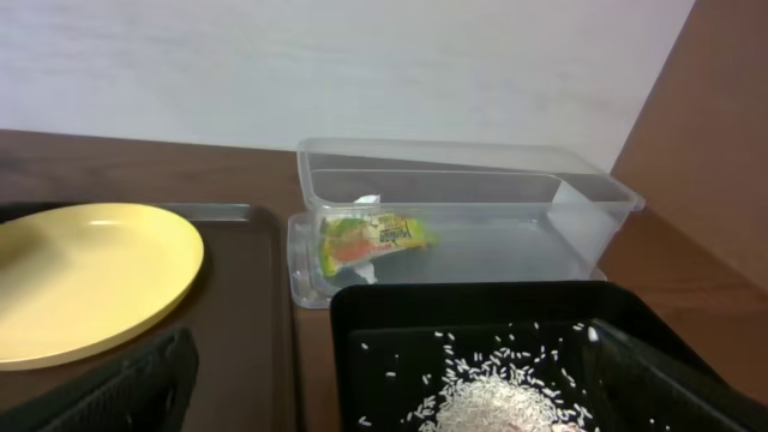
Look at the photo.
the yellow plate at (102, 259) lateral offset from jaws:
left: 243 mm
the black tray at (233, 311) sideways correction:
left: 119 mm
the black tray at (233, 311) forward separation from the jaw tips along the tool axis:
178 mm
fingertip approach offset of the yellow plate:
215 mm
